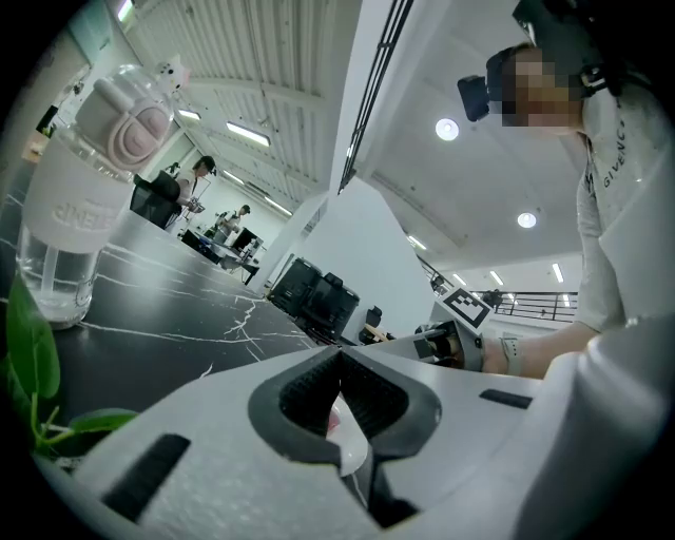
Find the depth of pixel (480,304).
About 16.5 cm from the camera.
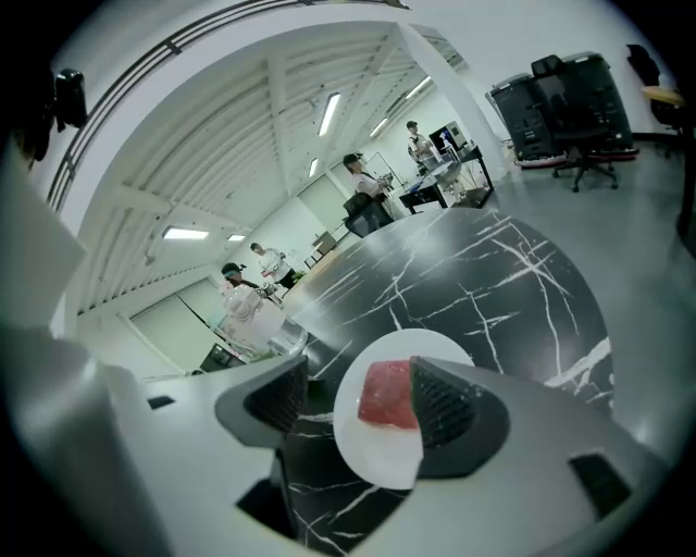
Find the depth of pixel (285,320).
About 32.5 cm from the camera.
